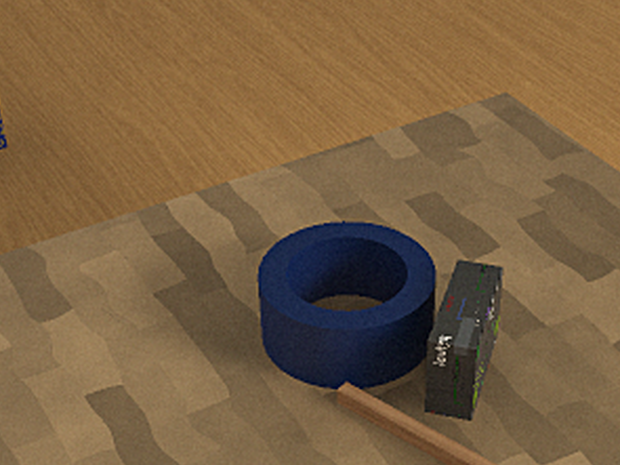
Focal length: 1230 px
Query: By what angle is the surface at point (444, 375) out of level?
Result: 90 degrees
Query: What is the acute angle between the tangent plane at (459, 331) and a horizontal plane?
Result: 0 degrees
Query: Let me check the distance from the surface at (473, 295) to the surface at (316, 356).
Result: 4 inches
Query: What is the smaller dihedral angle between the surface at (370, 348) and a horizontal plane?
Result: 90 degrees
